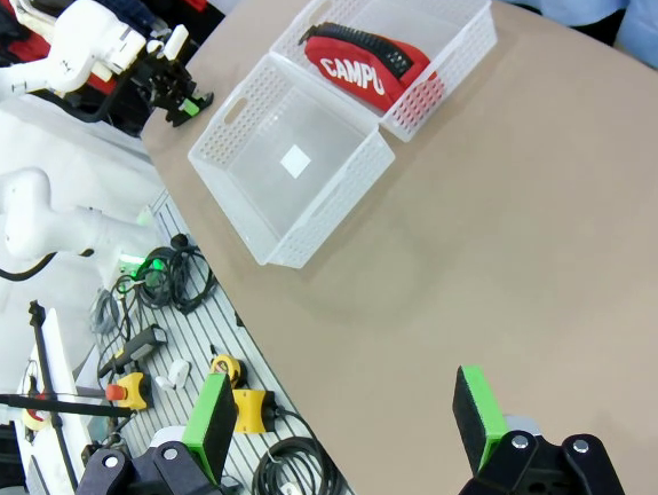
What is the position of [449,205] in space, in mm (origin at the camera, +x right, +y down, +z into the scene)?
(135, -48, 455)

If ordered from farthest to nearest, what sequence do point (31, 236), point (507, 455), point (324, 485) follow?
point (31, 236), point (324, 485), point (507, 455)

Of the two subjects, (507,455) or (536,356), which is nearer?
(507,455)

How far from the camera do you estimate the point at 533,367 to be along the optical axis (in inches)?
14.04

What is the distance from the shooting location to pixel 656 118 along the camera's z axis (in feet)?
1.10

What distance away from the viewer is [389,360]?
444 mm

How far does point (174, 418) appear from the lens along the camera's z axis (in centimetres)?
80.5

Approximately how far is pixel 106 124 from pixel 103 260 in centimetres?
161.0

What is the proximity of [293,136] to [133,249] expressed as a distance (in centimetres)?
55.2

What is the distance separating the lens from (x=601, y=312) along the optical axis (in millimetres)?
333

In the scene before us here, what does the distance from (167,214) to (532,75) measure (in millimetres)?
891

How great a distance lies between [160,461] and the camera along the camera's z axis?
0.09 m

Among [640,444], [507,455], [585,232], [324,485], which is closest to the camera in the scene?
[507,455]

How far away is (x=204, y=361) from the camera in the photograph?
0.80 meters

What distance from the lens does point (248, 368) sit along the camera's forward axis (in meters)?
0.74

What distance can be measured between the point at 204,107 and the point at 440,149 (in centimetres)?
53.5

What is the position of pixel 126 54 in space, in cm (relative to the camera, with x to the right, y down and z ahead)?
(-36.6, -34.9, 63.5)

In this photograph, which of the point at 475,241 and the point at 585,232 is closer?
the point at 585,232

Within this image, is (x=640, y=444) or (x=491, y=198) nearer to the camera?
(x=640, y=444)

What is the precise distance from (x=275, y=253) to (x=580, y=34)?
1.559 ft

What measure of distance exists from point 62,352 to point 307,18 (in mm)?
1077

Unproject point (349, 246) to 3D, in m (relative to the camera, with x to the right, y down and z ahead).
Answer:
(0.025, -0.001, 0.516)

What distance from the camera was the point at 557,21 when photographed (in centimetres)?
44.6
